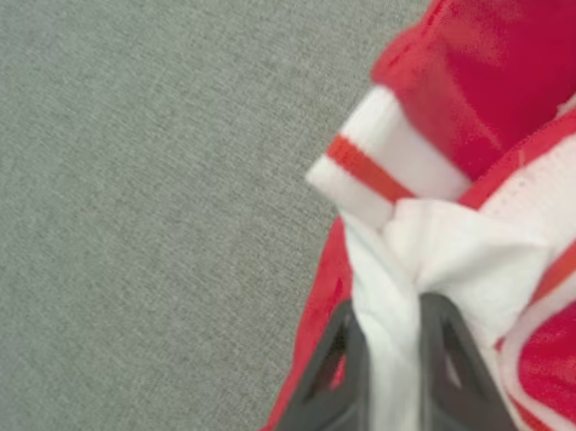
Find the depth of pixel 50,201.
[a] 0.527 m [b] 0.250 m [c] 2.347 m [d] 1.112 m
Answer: b
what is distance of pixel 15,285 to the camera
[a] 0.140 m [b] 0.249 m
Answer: b
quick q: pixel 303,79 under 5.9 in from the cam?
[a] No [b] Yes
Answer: a
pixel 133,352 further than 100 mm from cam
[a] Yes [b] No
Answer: a
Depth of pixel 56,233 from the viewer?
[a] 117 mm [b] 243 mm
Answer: b
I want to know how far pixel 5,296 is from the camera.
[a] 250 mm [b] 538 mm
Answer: a
